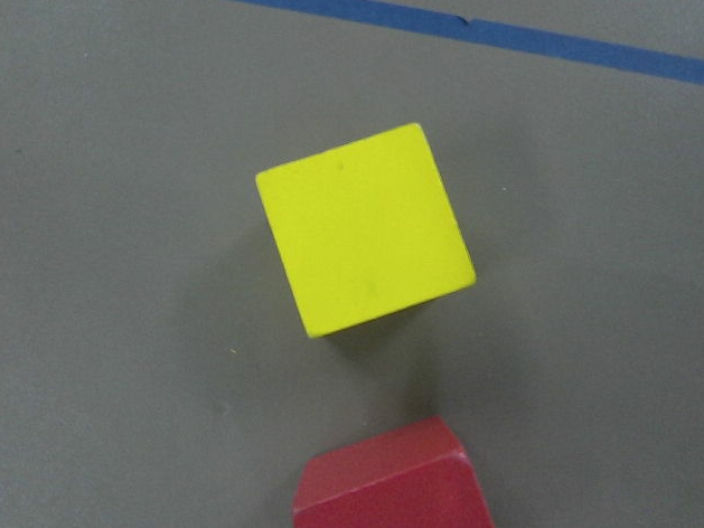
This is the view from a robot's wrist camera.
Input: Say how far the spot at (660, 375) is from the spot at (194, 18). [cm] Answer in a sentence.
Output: The distance is about 22.3 centimetres.
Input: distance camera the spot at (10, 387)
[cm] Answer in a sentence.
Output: The camera is 19.2 centimetres from the spot at (10, 387).
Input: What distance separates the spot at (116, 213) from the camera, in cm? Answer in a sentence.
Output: It's roughly 19.7 centimetres from the lens.
